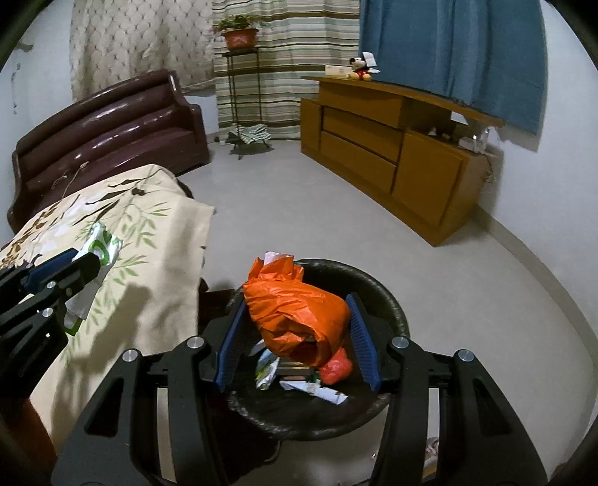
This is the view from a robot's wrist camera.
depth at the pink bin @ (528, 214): can't see any pink bin
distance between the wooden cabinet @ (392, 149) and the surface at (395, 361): 1.18 m
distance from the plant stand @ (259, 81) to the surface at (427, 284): 1.98 m
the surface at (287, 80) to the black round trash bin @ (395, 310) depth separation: 1.46 m
